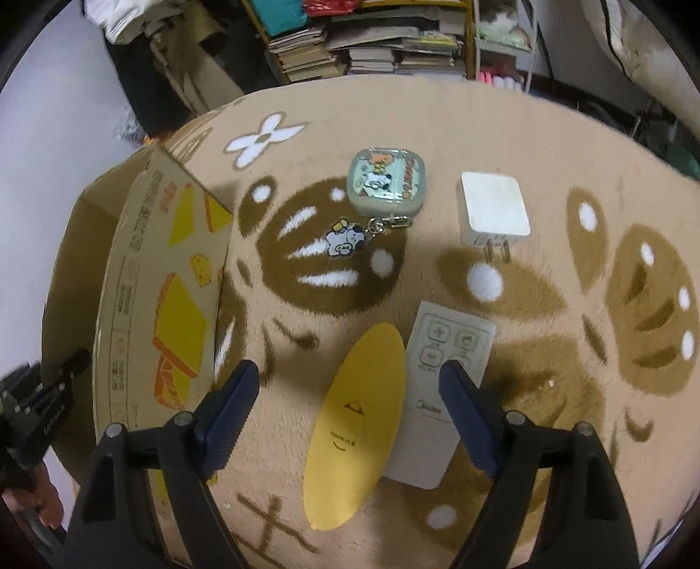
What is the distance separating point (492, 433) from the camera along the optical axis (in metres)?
0.07

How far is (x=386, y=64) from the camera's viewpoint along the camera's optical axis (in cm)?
68.3

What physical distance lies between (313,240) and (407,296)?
82mm

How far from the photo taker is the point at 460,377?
0.09 m

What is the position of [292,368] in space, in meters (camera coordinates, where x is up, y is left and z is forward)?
(-0.053, 0.040, 0.177)

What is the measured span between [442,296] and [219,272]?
0.17 m

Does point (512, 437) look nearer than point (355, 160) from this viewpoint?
Yes

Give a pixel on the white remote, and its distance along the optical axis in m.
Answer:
(423, 430), 0.134 m

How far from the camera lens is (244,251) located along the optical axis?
213mm

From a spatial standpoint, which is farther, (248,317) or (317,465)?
(248,317)

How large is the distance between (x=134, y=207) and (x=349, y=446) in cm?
18.8

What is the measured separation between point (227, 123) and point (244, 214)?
220 mm

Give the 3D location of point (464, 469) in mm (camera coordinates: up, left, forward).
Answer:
(-111, -71, 129)

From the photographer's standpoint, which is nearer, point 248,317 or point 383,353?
point 383,353

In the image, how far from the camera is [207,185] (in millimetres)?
258

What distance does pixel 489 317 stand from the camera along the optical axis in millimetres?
155

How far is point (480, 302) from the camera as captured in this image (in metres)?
0.16

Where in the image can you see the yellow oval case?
(357, 420)

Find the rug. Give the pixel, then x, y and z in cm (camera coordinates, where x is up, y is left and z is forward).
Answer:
[547,272], at (1.3, -13.8, 15.1)

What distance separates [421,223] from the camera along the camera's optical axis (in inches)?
7.31
